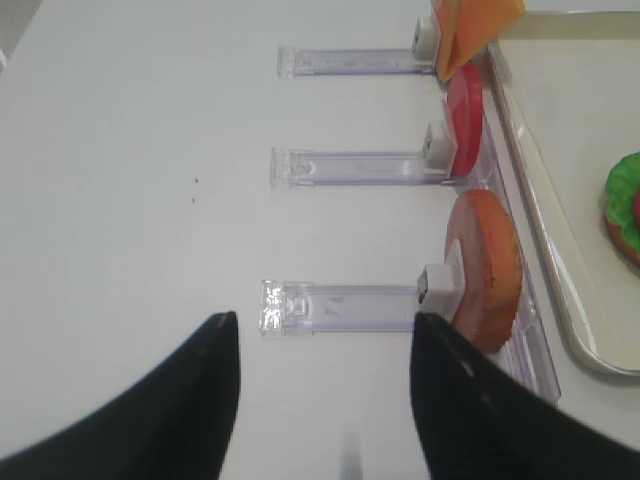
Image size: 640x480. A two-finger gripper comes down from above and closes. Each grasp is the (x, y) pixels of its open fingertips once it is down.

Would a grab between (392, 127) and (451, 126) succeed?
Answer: No

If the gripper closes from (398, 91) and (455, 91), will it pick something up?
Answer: No

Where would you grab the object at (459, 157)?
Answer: [[432, 118], [493, 121]]

